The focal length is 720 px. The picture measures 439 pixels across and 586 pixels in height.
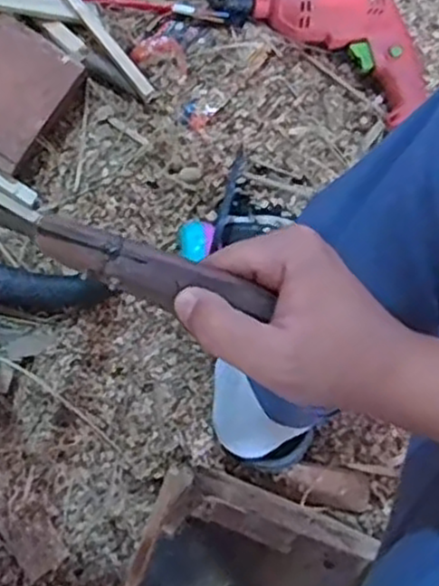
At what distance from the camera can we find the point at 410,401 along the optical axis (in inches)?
14.41

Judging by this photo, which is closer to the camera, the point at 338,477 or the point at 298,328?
the point at 298,328

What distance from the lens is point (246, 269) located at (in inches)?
13.89

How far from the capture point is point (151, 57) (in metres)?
0.758

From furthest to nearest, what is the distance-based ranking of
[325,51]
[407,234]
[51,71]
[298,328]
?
[325,51]
[51,71]
[407,234]
[298,328]

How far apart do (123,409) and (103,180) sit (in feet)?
0.782

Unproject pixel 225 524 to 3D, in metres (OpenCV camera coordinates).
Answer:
(0.002, 0.168, 0.549)

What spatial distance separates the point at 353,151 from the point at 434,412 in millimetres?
454

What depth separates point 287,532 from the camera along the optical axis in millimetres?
553

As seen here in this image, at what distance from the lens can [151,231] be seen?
753 mm

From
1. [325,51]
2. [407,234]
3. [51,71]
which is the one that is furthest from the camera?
[325,51]

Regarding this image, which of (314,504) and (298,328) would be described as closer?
(298,328)

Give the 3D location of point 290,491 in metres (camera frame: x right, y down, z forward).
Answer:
(0.066, 0.192, 0.741)

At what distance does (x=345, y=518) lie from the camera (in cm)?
74.5

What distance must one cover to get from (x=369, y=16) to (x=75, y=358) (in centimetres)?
46.8

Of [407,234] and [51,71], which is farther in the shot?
[51,71]

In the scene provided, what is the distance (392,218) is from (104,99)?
15.05 inches

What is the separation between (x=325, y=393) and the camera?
0.347 meters

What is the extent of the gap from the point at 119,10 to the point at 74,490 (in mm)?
507

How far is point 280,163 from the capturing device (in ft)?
2.488

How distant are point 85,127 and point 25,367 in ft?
0.856

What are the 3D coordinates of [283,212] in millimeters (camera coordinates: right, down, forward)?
(63, -83, 742)

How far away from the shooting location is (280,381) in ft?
1.108
